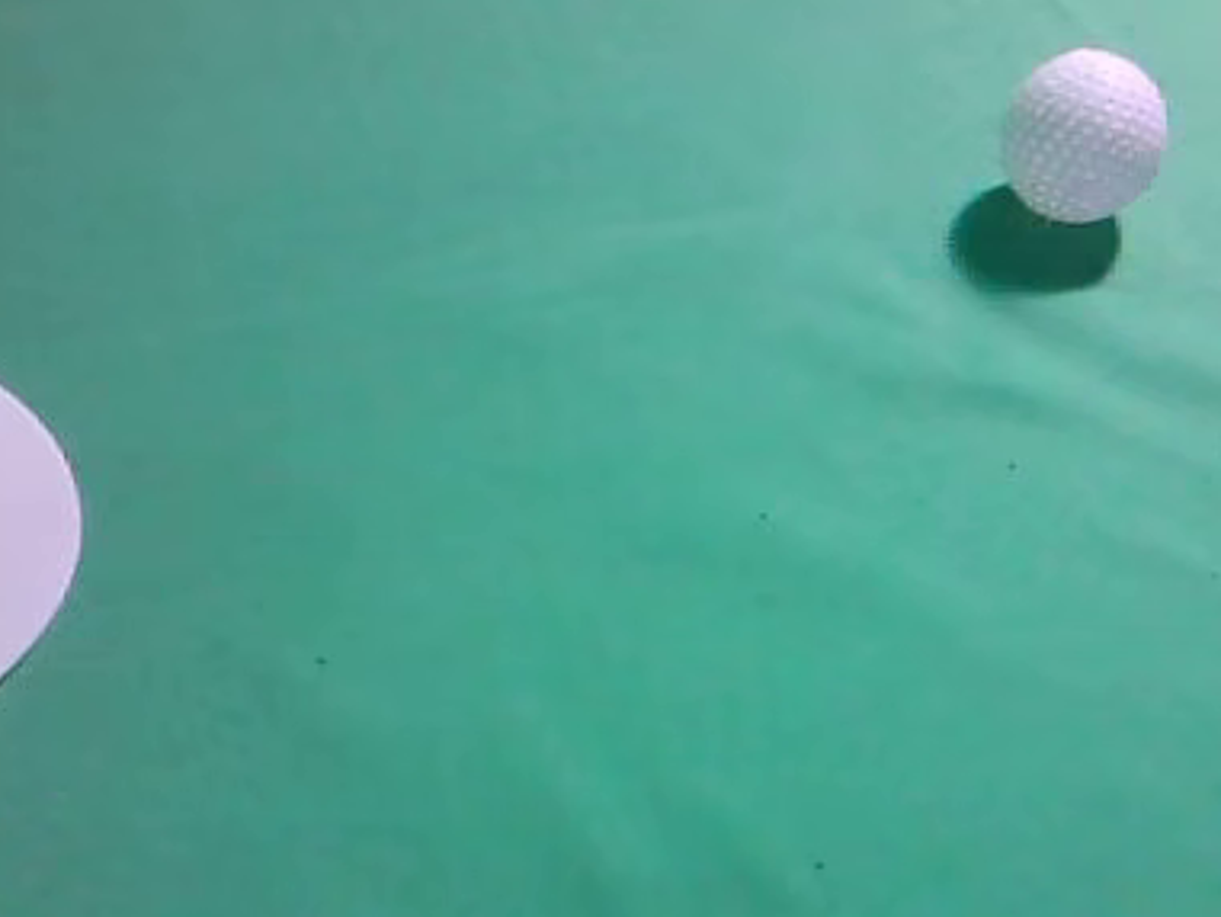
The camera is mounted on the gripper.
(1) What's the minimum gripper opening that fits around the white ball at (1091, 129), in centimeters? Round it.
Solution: 4
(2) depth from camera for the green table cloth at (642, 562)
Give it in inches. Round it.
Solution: 13
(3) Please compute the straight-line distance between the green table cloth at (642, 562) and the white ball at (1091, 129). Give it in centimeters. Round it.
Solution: 16
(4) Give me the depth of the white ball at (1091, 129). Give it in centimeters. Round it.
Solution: 38
